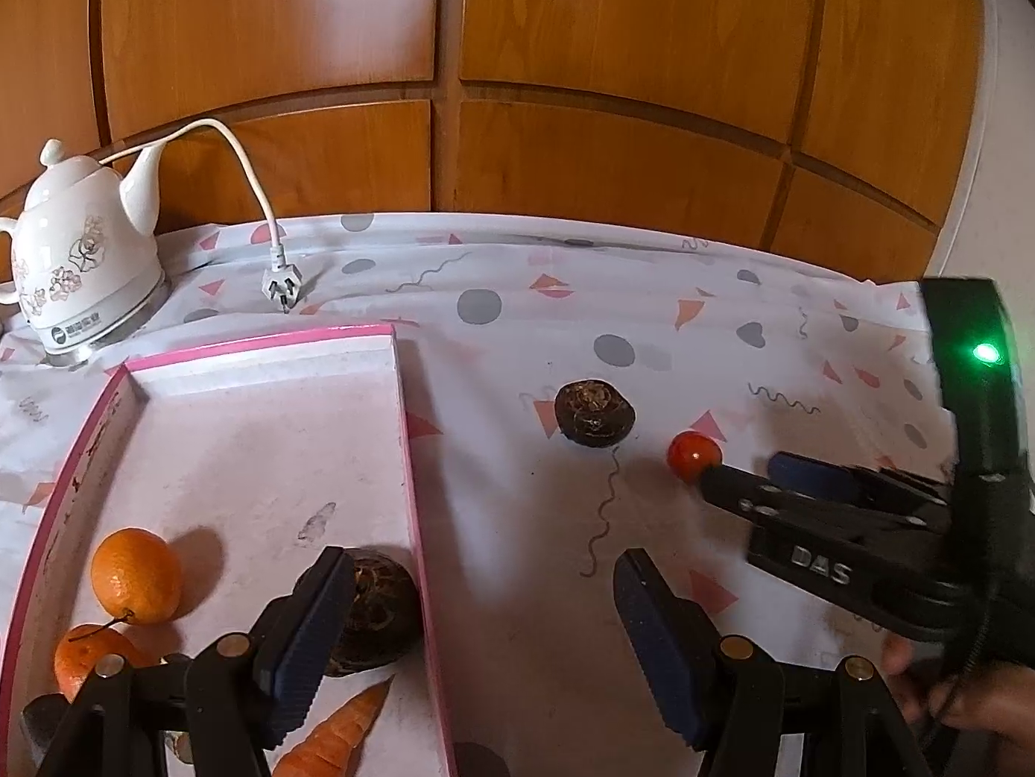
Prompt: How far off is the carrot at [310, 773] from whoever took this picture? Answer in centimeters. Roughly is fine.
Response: The depth is 10 centimeters.

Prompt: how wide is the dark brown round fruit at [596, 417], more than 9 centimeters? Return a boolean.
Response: false

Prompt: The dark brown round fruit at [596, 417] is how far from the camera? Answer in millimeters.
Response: Estimated at 235 millimeters.

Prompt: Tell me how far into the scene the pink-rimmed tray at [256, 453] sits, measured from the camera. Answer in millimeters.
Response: I'd say 216 millimeters.

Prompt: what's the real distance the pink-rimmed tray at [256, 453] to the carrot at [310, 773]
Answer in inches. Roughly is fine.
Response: Approximately 6 inches.

